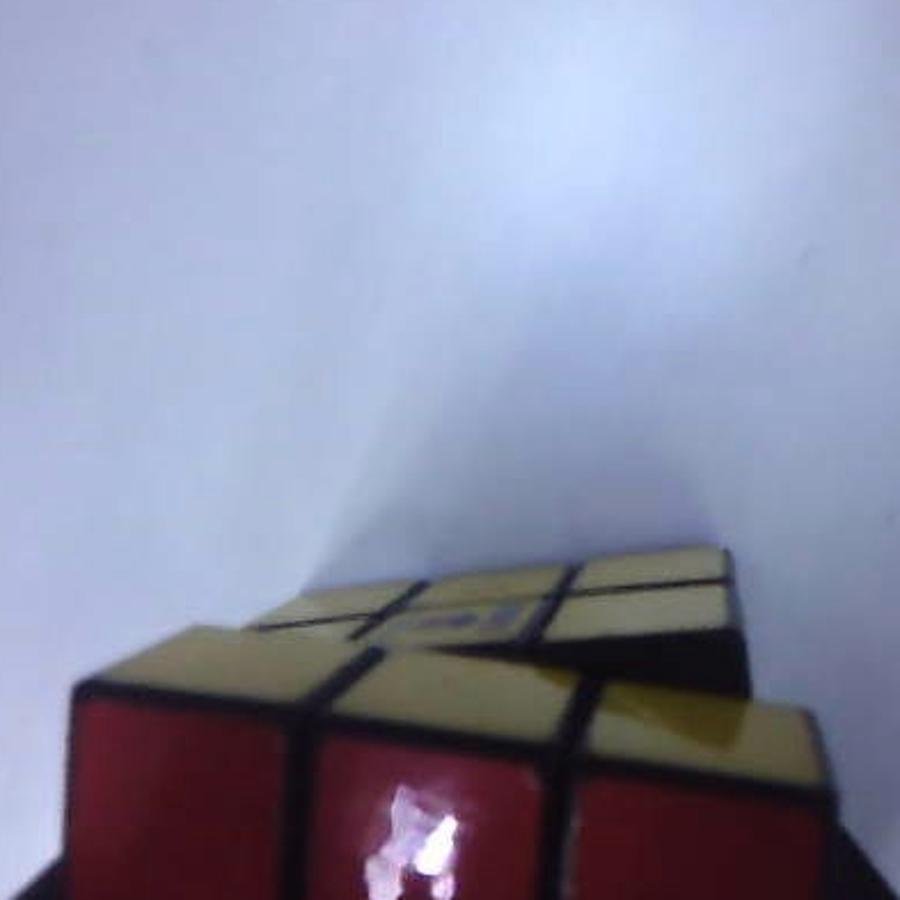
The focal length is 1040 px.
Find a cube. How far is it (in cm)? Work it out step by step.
Pixel: (706, 800)
Opposite edges: (576, 817), (829, 835)
Size in pixels = sqrt((829 - 576)^2 + (835 - 817)^2) = 254 px
Physical size: about 1.7 cm
Distance = focal length * physical size / size in pixels = 1040 * 1.7 / 254 = 7.0 cm
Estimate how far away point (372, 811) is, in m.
0.07
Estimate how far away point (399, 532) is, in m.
0.13
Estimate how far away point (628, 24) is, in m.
0.13
